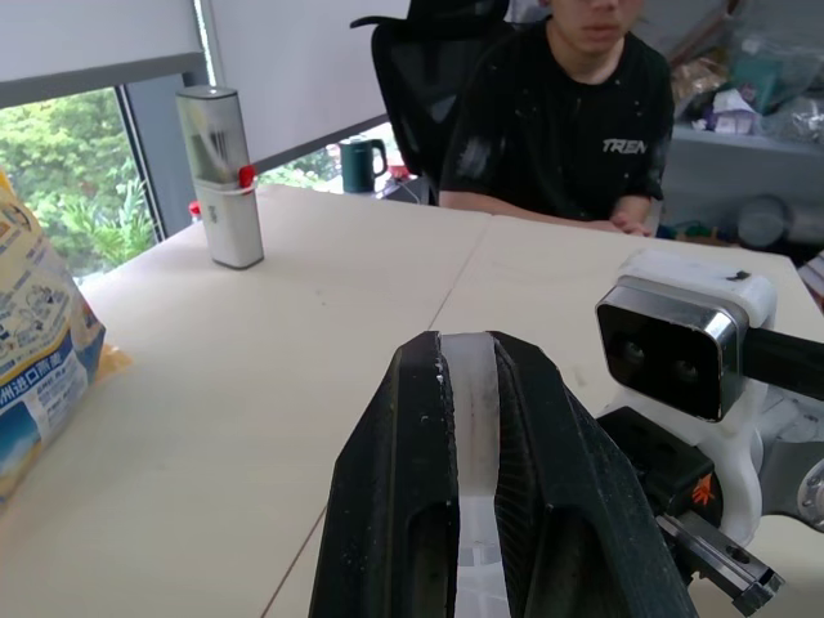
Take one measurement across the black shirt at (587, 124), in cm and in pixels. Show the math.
Real size ≈ 40.4 cm
Opposite edges: (462, 107), (670, 136)
Size in pixels = √((670 - 462)² + (136 - 107)²) = 210 px
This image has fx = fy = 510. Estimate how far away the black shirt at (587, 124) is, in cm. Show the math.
Distance = focal length × real size / size in pixels = 510 × 40.4 / 210 = 98.1 cm
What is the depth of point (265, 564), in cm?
28.8
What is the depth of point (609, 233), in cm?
71.9
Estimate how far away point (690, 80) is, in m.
1.33
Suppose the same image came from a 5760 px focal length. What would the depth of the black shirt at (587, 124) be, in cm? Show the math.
Distance = focal length × real size / size in pixels = 5760 × 40.4 / 210 = 1108.1 cm
